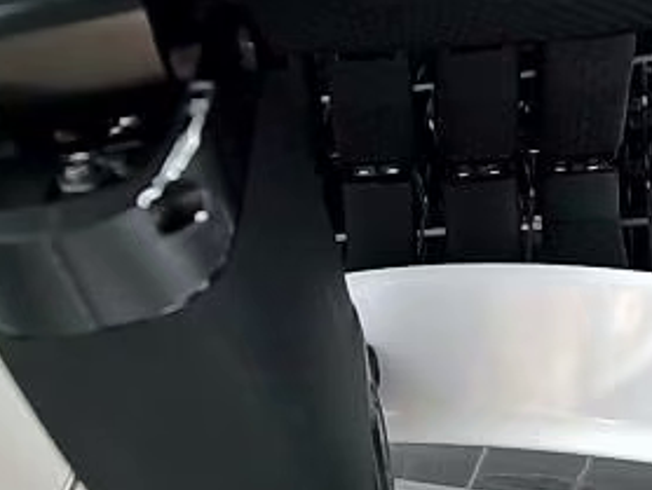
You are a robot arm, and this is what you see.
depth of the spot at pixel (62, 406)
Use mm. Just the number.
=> 71
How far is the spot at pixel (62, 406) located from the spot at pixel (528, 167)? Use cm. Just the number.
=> 8.6
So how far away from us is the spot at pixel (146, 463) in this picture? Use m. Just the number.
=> 0.077
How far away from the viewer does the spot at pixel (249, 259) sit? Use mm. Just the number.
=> 67
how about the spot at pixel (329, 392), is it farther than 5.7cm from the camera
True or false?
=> true
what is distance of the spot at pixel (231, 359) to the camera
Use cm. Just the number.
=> 7.0
